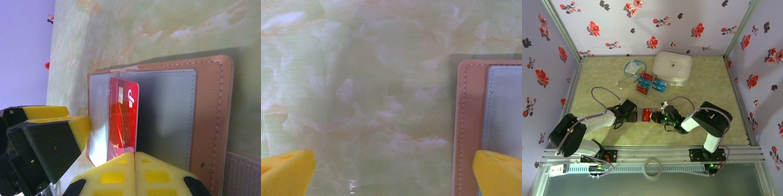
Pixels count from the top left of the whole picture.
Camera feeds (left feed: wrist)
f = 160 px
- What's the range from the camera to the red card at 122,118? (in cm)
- 11.3 cm
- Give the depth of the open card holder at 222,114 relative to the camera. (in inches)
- 2.7 in
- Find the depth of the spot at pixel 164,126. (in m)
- 0.094 m
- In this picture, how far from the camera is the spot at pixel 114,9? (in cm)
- 16.9 cm
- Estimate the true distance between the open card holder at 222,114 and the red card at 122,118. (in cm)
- 6.4 cm
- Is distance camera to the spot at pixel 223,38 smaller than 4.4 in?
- yes
